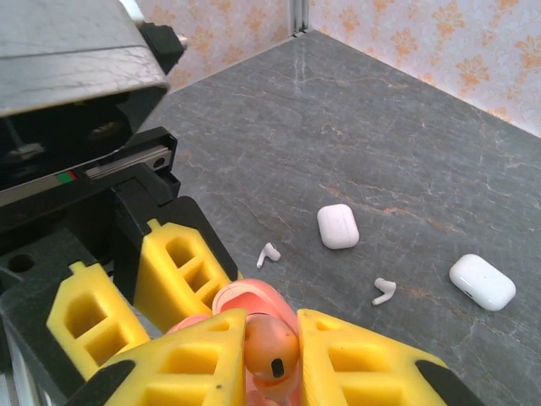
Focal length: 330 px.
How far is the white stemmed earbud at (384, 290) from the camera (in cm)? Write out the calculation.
Physical size ≈ 2.3 cm
Opposite edges: (383, 301), (386, 280)
Size in the image = √((386 - 383)² + (301 - 280)²) = 21 px
Distance = focal length · physical size / size in the image = 330 · 2.3 / 21 = 36.1 cm
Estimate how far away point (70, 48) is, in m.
0.061
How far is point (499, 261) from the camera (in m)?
0.378
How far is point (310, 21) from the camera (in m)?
0.799
